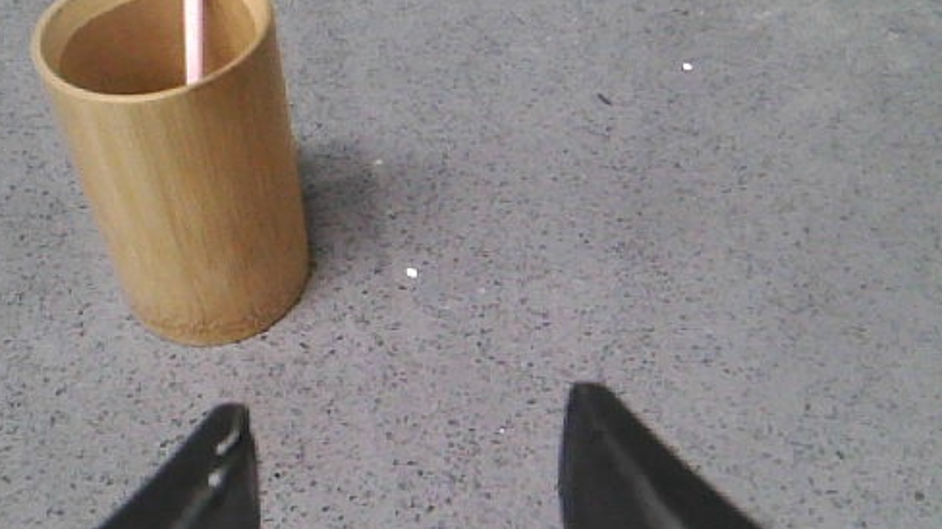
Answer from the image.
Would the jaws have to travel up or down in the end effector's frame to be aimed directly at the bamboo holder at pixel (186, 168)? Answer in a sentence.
In gripper coordinates, the vertical direction toward the bamboo holder at pixel (186, 168) is down.
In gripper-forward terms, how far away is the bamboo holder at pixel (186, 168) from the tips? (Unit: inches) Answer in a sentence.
The approach-axis offset between the TCP and the bamboo holder at pixel (186, 168) is 7.8 inches.
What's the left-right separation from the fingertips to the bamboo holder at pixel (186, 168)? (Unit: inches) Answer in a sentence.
Centering the tool tip on the bamboo holder at pixel (186, 168) calls for a sideways translation of 2.9 inches left.
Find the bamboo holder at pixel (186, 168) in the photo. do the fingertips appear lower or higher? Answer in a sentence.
In the photo, the fingertips appear lower than the bamboo holder at pixel (186, 168).
